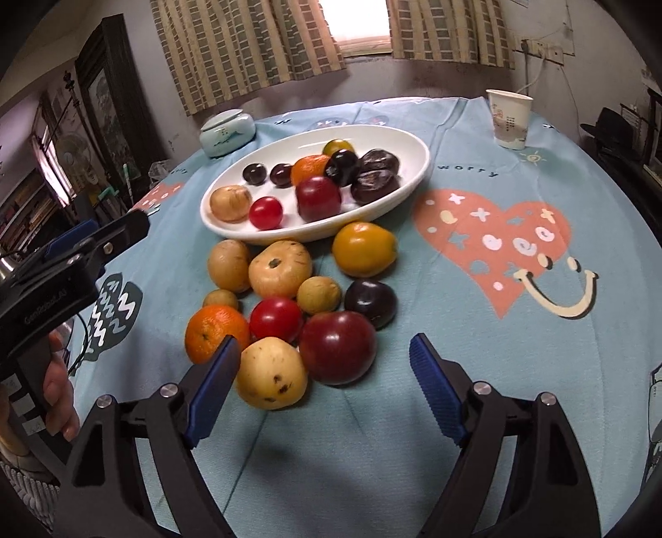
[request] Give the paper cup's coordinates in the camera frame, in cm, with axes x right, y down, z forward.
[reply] [25.3, -20.8, 24.0]
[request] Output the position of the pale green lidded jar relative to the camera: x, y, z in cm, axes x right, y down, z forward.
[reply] [-22.0, -30.3, 46.4]
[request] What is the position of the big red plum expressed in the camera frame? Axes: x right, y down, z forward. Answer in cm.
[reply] [0.5, 3.6, 11.3]
